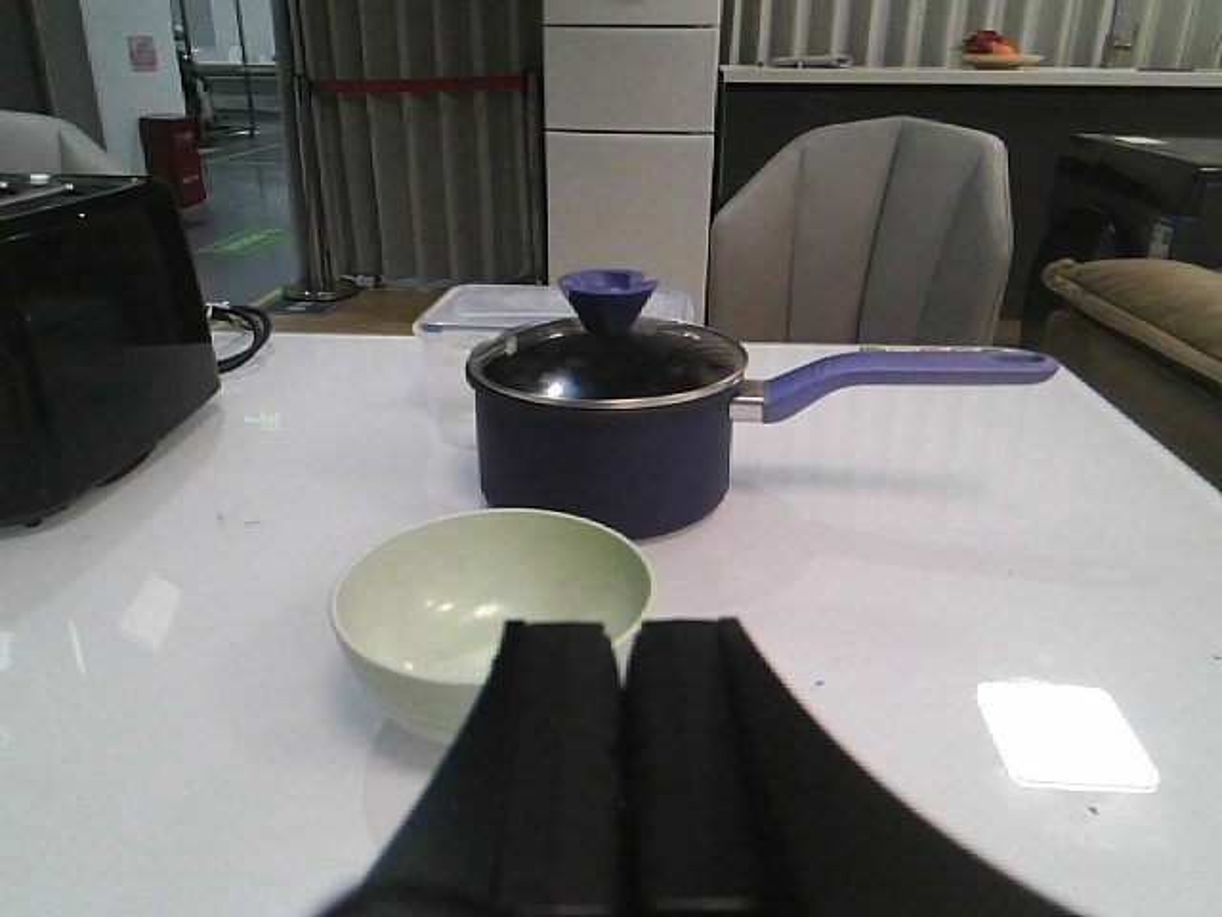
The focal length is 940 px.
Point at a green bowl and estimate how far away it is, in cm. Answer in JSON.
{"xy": [487, 612], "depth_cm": 46.6}
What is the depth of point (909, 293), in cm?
154.7
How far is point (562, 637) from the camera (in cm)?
10.7
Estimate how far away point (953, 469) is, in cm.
65.3
